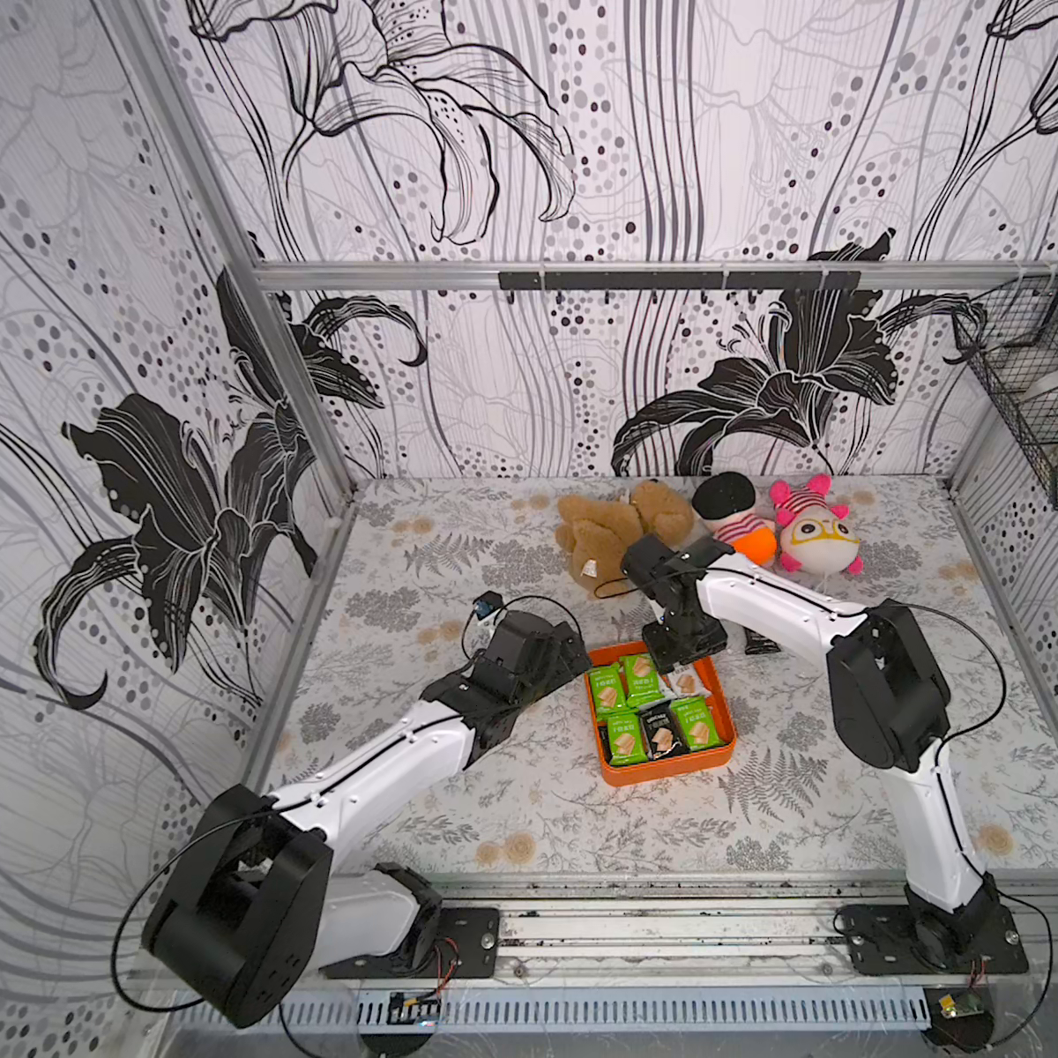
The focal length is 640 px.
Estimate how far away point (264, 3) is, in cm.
70.9
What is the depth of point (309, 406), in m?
1.103
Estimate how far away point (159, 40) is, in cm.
72.6
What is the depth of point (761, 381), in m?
1.112
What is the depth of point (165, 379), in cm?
78.0
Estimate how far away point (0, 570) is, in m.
0.579
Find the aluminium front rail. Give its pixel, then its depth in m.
(656, 926), 0.768 m
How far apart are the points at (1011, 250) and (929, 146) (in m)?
0.216
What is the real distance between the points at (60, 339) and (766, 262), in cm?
85.6
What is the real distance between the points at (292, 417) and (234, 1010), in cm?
90.9
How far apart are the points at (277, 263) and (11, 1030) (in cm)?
92.3
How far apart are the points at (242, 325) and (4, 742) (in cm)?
61.5
